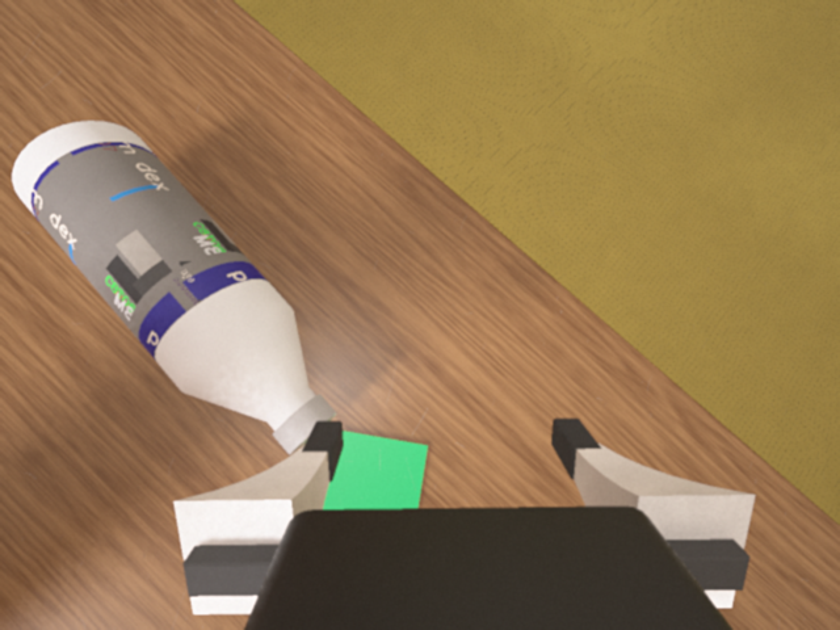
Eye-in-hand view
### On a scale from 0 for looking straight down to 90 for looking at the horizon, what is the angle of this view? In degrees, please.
16 degrees

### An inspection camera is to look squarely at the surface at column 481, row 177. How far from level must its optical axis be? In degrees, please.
90 degrees

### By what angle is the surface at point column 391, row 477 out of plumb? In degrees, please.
90 degrees

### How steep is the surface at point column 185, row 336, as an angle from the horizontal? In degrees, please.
19 degrees

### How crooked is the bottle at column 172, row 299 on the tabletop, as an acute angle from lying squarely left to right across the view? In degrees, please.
47 degrees

